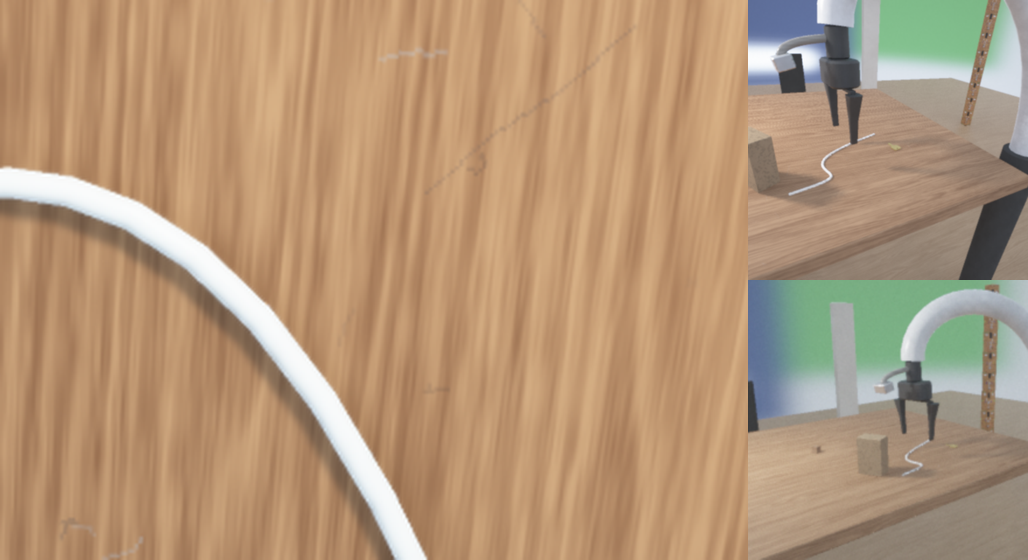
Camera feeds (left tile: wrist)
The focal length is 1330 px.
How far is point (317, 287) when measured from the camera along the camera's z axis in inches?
7.54

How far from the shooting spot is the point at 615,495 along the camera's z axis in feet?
0.66

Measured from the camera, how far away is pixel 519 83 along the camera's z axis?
18.4 centimetres

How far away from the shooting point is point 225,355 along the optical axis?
0.19 m

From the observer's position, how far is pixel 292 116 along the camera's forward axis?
185 millimetres
